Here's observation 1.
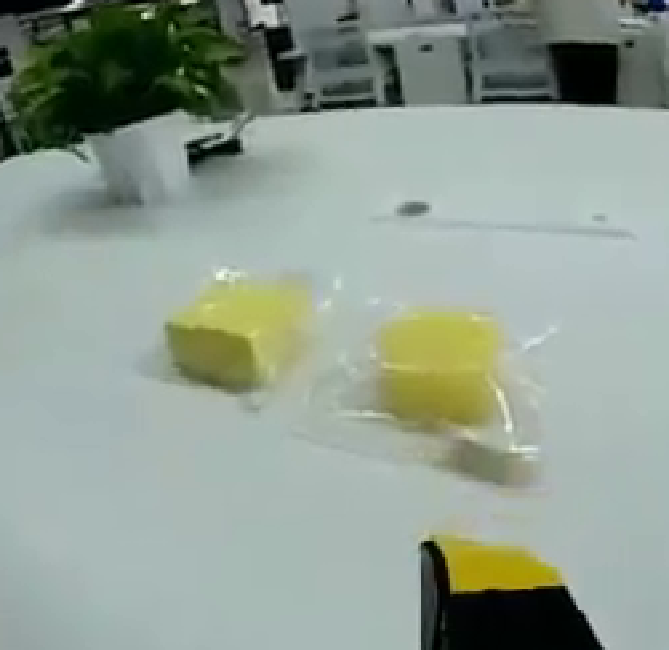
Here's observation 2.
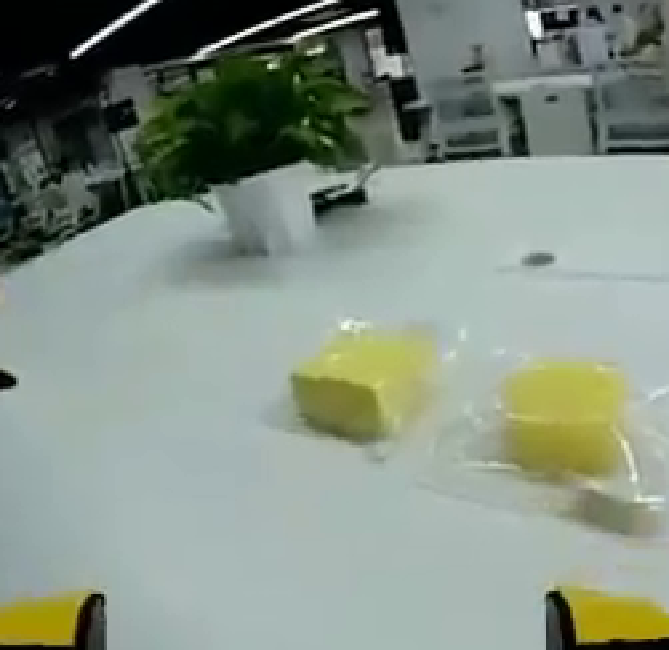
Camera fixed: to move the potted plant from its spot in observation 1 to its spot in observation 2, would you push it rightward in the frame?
Yes.
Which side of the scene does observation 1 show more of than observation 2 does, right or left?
Right.
